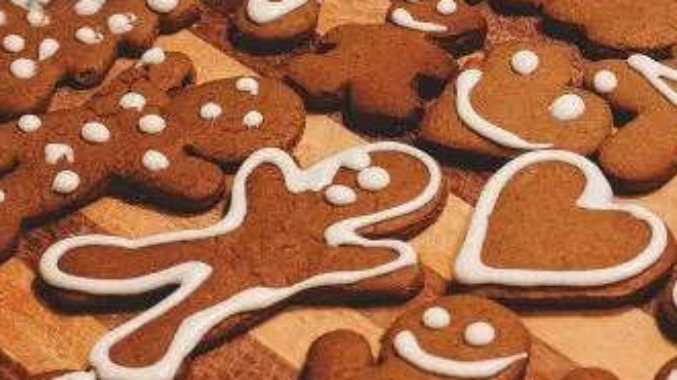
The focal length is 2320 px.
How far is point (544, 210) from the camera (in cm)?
60.4
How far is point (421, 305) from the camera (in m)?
0.594
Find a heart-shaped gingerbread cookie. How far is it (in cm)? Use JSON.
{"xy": [561, 237], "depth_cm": 59.8}
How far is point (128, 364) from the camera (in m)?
0.581
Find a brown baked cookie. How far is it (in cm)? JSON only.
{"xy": [253, 257], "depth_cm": 59.9}
